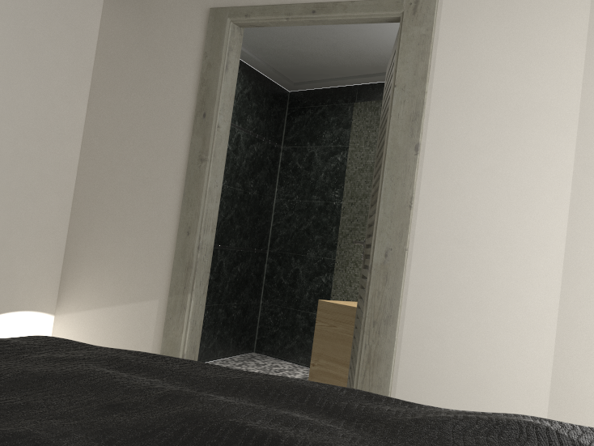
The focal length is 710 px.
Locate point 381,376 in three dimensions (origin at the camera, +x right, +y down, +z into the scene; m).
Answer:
(0.42, 0.77, 3.53)

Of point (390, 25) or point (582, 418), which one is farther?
point (390, 25)

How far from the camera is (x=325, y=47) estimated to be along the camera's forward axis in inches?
233

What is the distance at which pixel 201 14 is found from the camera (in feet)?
14.5

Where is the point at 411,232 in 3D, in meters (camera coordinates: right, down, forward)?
(0.58, 0.05, 3.53)

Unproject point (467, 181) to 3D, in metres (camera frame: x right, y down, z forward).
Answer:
(0.85, -0.21, 3.44)

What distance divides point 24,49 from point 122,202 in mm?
1036

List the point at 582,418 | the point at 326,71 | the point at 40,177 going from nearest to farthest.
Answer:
the point at 582,418
the point at 40,177
the point at 326,71

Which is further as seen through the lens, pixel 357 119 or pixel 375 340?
pixel 357 119

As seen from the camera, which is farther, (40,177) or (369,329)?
(40,177)

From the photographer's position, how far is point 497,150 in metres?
3.40

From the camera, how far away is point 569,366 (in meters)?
3.17

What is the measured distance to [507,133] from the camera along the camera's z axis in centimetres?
338

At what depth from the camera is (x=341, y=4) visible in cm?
388

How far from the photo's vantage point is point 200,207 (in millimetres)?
4260

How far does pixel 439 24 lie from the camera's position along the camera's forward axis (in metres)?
3.57

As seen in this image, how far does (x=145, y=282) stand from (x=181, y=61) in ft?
4.48

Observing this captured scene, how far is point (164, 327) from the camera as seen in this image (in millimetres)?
4313

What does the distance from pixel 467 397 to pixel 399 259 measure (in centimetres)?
75

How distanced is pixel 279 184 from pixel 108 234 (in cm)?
317

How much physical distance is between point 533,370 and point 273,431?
2.29 metres

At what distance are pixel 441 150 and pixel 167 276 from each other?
6.04ft

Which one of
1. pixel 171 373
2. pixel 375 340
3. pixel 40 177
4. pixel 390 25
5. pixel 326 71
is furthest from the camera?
pixel 326 71
